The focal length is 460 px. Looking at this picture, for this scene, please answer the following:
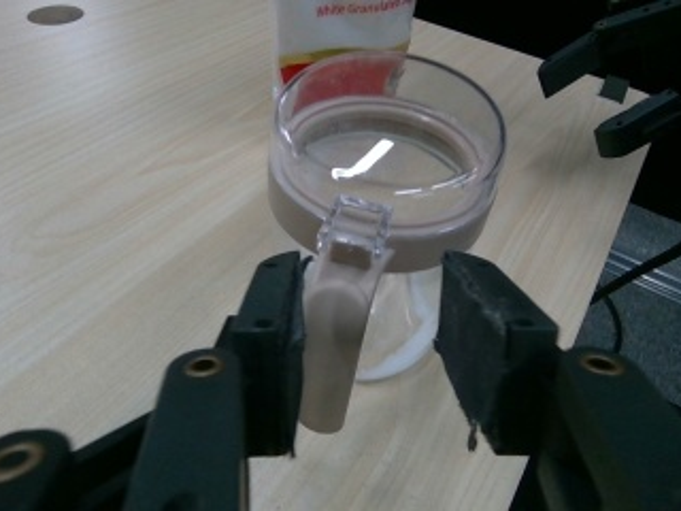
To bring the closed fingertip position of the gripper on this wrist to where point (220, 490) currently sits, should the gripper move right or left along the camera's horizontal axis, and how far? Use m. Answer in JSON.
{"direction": "left", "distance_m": 0.022}

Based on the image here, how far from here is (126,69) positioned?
370 millimetres

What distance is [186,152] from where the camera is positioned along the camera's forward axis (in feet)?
0.99

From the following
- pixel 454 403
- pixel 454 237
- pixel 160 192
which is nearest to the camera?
pixel 454 237

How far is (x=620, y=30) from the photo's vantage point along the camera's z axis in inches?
11.65

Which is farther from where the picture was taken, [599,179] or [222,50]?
[222,50]

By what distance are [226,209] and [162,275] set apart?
5.7cm

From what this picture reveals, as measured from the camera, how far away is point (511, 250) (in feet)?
0.88

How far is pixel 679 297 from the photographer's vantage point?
3.349 feet

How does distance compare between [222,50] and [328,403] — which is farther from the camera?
[222,50]

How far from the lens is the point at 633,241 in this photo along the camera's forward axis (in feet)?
3.57

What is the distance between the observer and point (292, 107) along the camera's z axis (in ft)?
0.54

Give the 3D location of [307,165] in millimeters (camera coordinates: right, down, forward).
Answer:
(-10, -27, 140)

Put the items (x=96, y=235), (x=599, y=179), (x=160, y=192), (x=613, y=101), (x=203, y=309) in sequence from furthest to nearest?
(x=613, y=101) > (x=599, y=179) > (x=160, y=192) > (x=96, y=235) > (x=203, y=309)

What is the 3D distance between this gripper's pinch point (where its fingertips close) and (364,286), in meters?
0.01

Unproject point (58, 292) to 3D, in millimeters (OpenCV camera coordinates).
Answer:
(-136, 18, 220)

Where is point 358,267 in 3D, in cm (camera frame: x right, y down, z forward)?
(0.5, 0.3, 12.7)

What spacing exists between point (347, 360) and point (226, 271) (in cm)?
12.4

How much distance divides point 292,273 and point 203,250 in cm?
16.2

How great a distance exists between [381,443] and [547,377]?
0.13m

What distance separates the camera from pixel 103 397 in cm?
18.8

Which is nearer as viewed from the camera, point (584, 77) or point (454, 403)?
point (454, 403)

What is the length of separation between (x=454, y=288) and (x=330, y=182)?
0.06 meters

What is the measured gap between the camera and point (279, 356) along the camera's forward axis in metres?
0.07

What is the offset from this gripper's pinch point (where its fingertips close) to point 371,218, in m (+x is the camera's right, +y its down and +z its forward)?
(0.000, -0.018, 0.015)

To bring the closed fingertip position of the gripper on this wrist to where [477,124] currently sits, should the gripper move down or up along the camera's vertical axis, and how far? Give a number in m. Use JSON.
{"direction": "up", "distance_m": 0.057}

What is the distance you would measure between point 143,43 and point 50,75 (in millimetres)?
87
